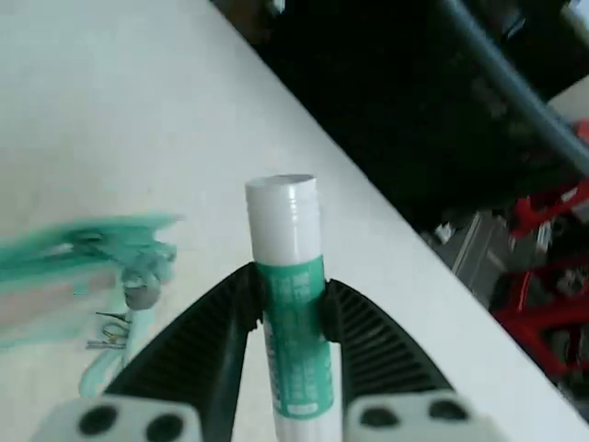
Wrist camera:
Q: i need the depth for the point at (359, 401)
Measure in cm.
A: 8.4
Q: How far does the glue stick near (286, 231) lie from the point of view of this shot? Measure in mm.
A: 126
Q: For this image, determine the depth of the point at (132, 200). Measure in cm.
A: 36.4
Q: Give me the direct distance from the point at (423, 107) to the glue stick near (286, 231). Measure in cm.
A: 49.1
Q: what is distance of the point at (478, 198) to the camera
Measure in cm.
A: 61.8
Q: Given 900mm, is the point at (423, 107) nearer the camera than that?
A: yep
